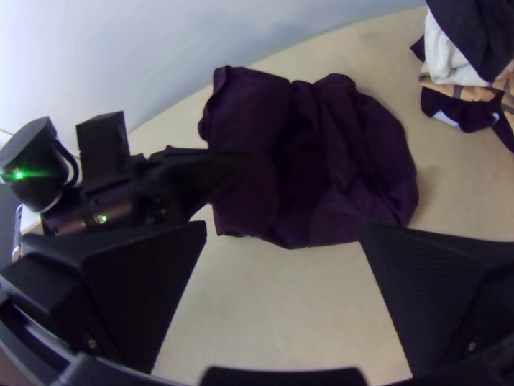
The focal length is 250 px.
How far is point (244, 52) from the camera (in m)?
0.490
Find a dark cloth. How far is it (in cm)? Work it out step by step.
Position in the image: (328, 181)
Opposite edges: (302, 246), (314, 83)
Apparent span = √((314 - 302)² + (246 - 83)²) = 163 px
Actual span ≈ 20.9 cm
Depth = focal length · actual span / apparent span = 250 · 20.9 / 163 = 32.1 cm
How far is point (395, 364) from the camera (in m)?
0.210
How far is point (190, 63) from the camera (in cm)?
50.1
